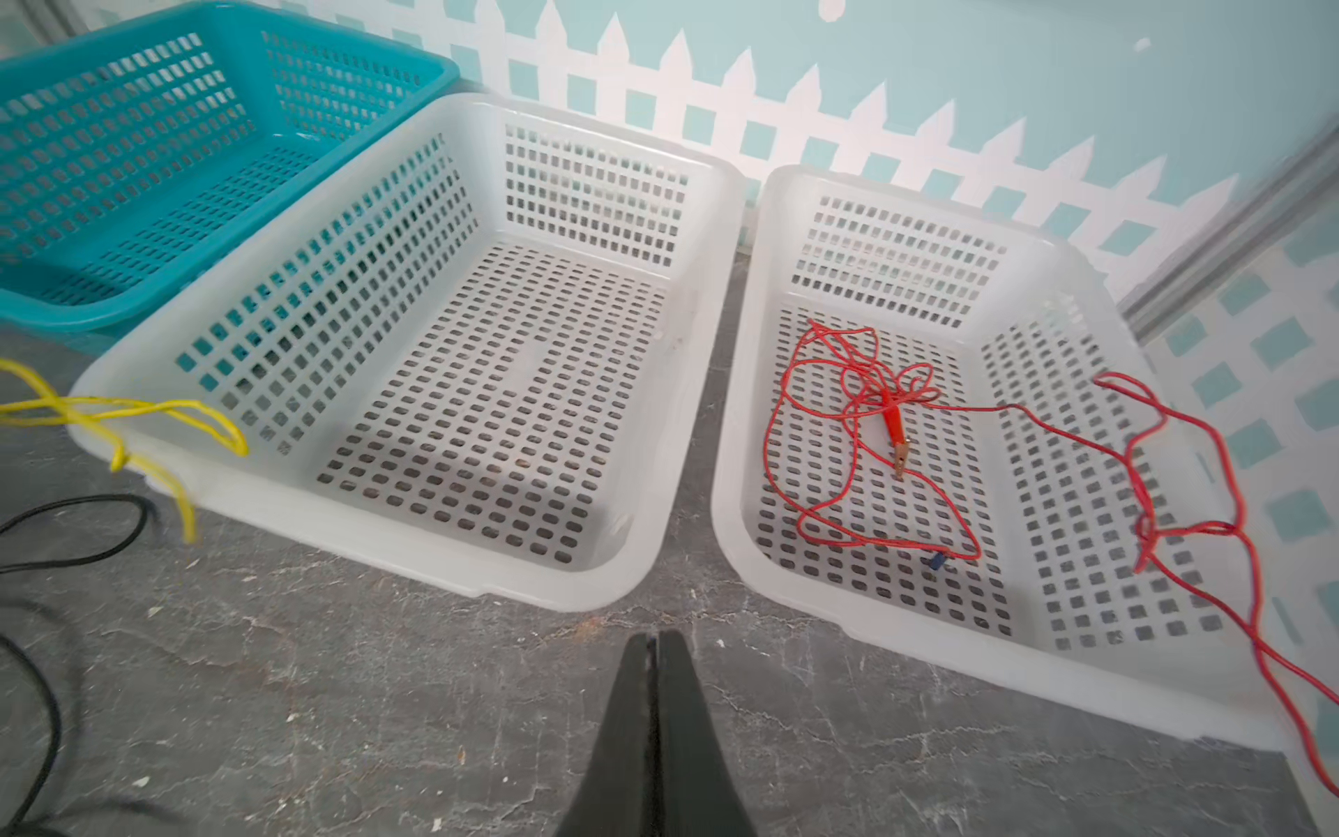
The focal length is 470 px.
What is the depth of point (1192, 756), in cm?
27.5
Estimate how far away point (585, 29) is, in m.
0.426
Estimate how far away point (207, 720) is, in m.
0.227
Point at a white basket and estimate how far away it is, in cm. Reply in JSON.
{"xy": [448, 344], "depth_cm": 36.6}
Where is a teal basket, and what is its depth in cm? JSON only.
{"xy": [174, 123], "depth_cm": 42.2}
